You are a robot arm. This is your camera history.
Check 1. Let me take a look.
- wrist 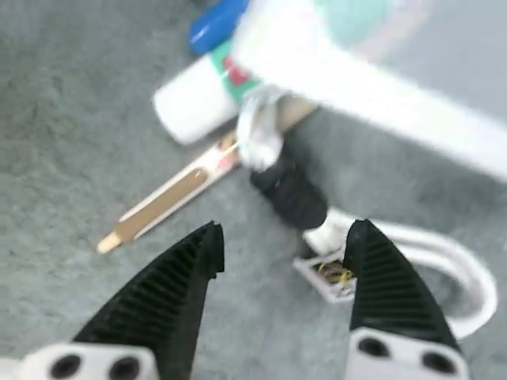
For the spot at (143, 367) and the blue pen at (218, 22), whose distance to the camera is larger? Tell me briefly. The blue pen at (218, 22), it's more distant.
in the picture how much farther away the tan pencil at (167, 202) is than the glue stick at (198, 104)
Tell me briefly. 0.020 m.
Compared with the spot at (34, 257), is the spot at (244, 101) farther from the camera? No
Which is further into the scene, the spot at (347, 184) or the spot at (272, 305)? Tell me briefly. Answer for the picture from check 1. Farther: the spot at (272, 305)
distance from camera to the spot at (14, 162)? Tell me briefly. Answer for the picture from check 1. 0.139 m.
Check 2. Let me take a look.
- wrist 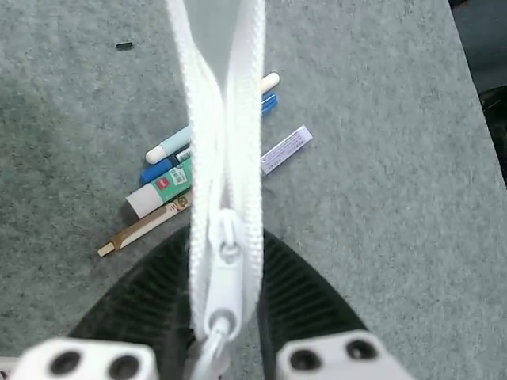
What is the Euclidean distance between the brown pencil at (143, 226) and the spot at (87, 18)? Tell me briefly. Approximately 0.163 m.
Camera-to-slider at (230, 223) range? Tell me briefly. Looks like 0.108 m.
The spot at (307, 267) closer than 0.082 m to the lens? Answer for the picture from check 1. No
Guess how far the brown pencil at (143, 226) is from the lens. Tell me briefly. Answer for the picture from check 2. Its depth is about 0.280 m.
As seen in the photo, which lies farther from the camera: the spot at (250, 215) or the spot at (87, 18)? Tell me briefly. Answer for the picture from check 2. It's the spot at (87, 18).
